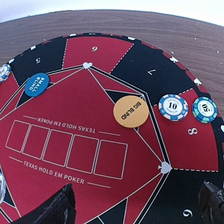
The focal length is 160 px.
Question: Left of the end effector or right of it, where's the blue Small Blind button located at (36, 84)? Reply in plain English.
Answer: Relative to the end effector, the blue Small Blind button located at (36, 84) falls on the left.

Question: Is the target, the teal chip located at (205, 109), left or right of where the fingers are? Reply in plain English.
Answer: To grasp the teal chip located at (205, 109), the jaws have to slide right.

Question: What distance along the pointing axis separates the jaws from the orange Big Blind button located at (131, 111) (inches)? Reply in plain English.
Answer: Along the tool axis, the orange Big Blind button located at (131, 111) sits beyond the tool tip by 5.3in.

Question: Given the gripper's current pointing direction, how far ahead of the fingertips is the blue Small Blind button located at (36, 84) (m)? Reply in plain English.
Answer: The forward distance from the fingertips along the gripper's pointing direction to the blue Small Blind button located at (36, 84) is 0.165m.

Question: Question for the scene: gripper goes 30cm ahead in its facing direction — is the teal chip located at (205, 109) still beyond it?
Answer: No

